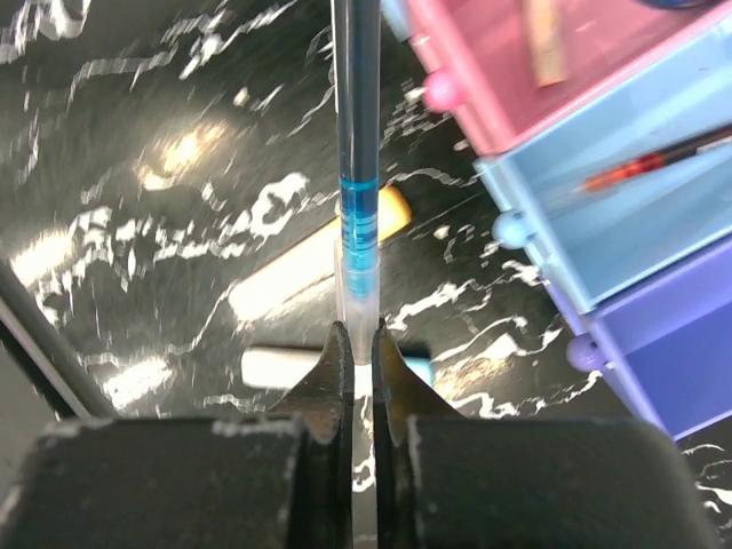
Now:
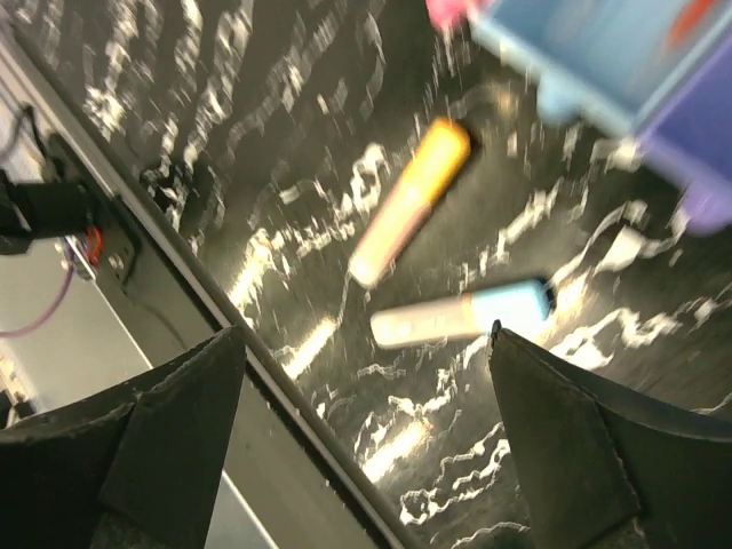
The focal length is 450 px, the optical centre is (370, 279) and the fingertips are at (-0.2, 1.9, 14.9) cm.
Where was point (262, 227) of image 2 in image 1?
[107, 206]
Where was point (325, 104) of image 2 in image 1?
[247, 100]
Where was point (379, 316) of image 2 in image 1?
[254, 353]
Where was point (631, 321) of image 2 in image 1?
[488, 403]
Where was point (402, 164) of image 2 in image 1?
[323, 202]
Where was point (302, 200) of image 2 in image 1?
[180, 197]
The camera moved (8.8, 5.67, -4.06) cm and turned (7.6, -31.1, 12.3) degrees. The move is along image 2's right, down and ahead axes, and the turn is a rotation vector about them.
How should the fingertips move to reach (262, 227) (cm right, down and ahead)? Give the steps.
In image 1: (107, 206)
Lens distortion: small
Corrected for the turn = (107, 206) rotated by (-7.6, 31.1, -12.3) degrees = (374, 298)
Parallax in x = 374 - 262 = 112 px
Pixels from centre = 374 - 370 = 4 px
Depth = (focal length × move right - pixels from centre × move ahead) / parallax = (450 × 8.8 - 4 × (-4.06)) / 112 = (3960 - (-16.24)) / 112 = 3976.24 / 112 = 35.5 cm
Right of the camera = (x - centre x) × depth / focal length = (262 - 370) × 35.5 / 450 = -8.5 cm
Down from the camera = (y - centre y) × depth / focal length = (227 - 279) × 35.5 / 450 = -4.1 cm
From the fingertips = (right, down, depth) - fingertips = (-8.5, -4.1, 35.5) - (-0.2, 1.9, 14.9) = (-8.3, -6.0, 20.6) cm
Would closing now pinch that exact spot? no
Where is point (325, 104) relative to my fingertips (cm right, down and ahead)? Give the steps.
In image 1: (247, 100)
Lens distortion: small
Corrected for the turn = (247, 100) rotated by (-7.6, 31.1, -12.3) degrees = (468, 172)
Parallax in x = 468 - 325 = 143 px
Pixels from centre = 468 - 370 = 98 px
Depth = (focal length × move right - pixels from centre × move ahead) / parallax = (450 × 8.8 - 98 × (-4.06)) / 143 = (3960 - (-397.88)) / 143 = 4357.88 / 143 = 30.5 cm
Right of the camera = (x - centre x) × depth / focal length = (325 - 370) × 30.5 / 450 = -3.0 cm
Down from the camera = (y - centre y) × depth / focal length = (104 - 279) × 30.5 / 450 = -11.9 cm
From the fingertips = (right, down, depth) - fingertips = (-3.0, -11.9, 30.5) - (-0.2, 1.9, 14.9) = (-2.8, -13.8, 15.6) cm
Would closing now pinch that exact spot? no
